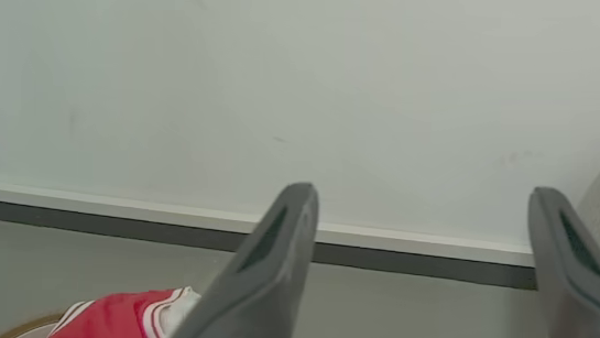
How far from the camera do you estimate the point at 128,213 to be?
0.834m

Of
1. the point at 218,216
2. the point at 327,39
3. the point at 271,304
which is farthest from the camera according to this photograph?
the point at 218,216

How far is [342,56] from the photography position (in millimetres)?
600

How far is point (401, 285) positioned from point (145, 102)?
40.6 cm

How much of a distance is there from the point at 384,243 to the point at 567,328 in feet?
2.127

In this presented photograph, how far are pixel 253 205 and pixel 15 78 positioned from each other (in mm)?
338

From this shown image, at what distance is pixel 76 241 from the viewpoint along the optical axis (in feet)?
2.899

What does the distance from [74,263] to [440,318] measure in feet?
1.714

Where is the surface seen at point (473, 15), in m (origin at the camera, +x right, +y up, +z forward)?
(0.174, 0.159, 0.525)

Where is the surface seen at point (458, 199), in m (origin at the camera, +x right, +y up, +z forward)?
(0.195, -0.038, 0.654)

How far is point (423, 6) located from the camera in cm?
53.9

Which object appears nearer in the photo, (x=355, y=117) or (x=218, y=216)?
(x=355, y=117)

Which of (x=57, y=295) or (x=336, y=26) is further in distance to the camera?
(x=57, y=295)

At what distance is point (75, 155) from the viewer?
82.0 centimetres

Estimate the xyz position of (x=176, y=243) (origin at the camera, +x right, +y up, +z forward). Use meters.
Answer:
(-0.178, -0.109, 0.850)

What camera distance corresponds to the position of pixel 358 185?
693 mm

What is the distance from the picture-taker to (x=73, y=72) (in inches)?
29.04

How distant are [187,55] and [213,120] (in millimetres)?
85

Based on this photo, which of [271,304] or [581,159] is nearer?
[271,304]

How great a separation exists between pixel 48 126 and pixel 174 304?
15.74 inches

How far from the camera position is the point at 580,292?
0.072 meters

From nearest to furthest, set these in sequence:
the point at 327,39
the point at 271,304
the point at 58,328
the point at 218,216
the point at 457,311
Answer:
the point at 271,304
the point at 58,328
the point at 327,39
the point at 457,311
the point at 218,216

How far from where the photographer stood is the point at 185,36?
656 millimetres
